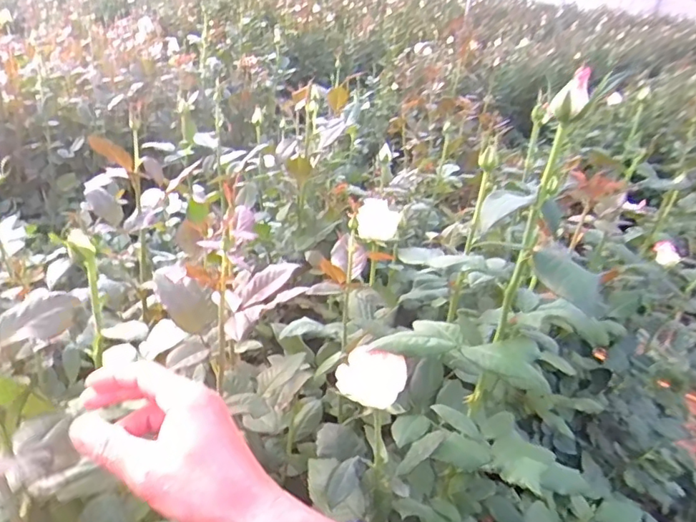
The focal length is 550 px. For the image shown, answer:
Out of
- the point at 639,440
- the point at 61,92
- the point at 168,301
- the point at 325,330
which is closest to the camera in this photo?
the point at 168,301

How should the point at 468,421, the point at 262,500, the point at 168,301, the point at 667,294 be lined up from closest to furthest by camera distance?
the point at 262,500 < the point at 168,301 < the point at 468,421 < the point at 667,294

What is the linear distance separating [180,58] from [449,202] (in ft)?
3.964

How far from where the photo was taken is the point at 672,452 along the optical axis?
1303 millimetres

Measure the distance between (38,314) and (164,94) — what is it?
171.3cm

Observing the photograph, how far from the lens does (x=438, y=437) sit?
520 mm

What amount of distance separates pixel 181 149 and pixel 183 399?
0.815 meters

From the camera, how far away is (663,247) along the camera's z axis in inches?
41.61

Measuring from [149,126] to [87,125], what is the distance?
20.9cm

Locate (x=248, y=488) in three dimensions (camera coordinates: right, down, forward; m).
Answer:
(-0.060, 0.137, 0.327)

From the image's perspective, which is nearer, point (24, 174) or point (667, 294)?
point (667, 294)

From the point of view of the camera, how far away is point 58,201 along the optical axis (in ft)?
4.967

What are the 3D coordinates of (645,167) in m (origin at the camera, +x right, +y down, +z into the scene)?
(0.722, -0.227, 1.353)

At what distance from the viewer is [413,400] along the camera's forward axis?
2.066 feet

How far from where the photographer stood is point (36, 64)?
1794mm

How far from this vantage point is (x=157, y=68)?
2010 mm

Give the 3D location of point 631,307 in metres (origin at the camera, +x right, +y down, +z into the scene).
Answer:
(0.510, 0.084, 1.003)

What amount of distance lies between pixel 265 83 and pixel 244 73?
0.088 m

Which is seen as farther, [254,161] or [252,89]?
[252,89]

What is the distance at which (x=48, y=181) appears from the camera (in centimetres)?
152.9

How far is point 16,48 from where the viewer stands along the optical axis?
5.736ft

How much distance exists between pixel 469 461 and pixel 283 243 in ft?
2.268

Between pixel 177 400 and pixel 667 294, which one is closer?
pixel 177 400
